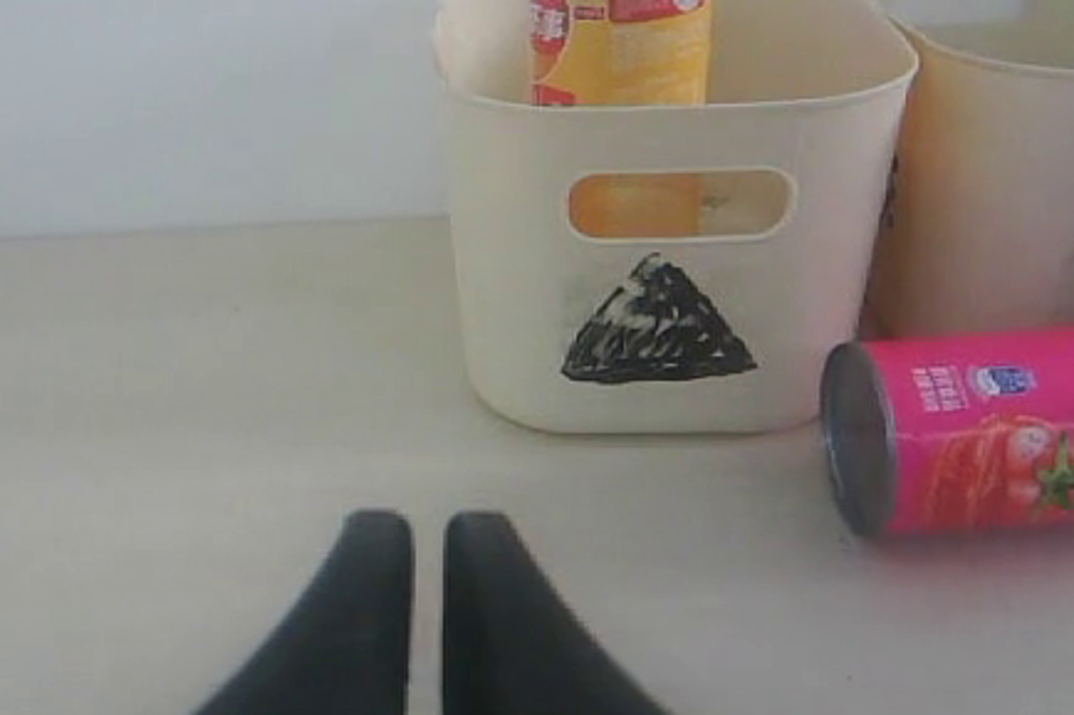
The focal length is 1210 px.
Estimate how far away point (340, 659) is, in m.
0.09
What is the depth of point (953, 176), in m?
0.47
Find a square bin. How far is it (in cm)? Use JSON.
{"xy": [706, 327], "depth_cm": 45.7}
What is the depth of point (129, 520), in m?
0.46
